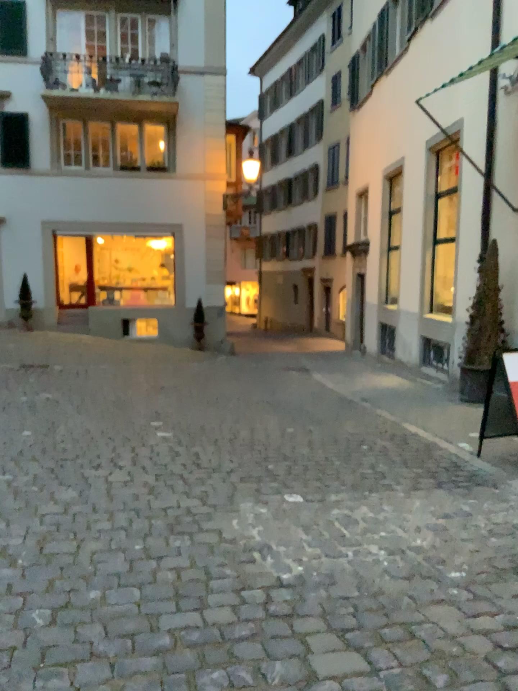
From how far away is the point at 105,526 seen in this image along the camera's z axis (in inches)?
126

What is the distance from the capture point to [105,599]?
2455mm

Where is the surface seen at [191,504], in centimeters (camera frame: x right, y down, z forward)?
(-41, 103, 360)

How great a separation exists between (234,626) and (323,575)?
64cm

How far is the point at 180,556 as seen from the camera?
289 cm

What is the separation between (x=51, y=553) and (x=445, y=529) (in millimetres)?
2268

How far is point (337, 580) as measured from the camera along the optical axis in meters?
2.76

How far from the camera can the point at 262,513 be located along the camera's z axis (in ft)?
11.6

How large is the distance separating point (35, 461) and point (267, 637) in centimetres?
266

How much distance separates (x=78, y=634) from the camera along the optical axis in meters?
2.20

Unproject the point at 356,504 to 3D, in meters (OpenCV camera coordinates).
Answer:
(0.65, 1.10, 3.83)

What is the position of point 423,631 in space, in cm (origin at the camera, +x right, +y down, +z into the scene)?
(67, 119, 237)

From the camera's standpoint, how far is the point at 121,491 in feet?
12.4

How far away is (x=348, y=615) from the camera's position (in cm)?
245

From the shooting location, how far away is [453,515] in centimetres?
378
